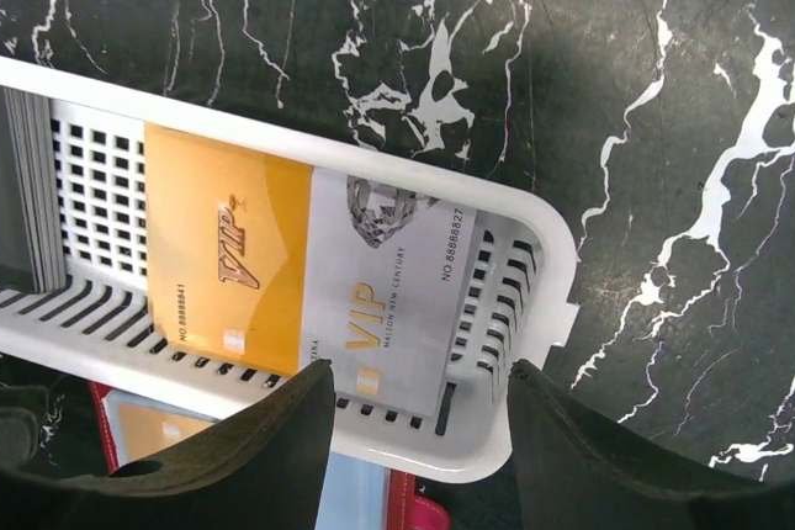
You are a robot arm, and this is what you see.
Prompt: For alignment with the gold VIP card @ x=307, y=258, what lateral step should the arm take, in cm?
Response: 4 left

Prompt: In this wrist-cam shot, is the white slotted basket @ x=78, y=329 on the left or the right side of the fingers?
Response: left

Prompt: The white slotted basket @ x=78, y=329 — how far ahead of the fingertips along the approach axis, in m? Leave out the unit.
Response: 0.05

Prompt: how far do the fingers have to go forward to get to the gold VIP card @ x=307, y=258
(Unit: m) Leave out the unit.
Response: 0.05

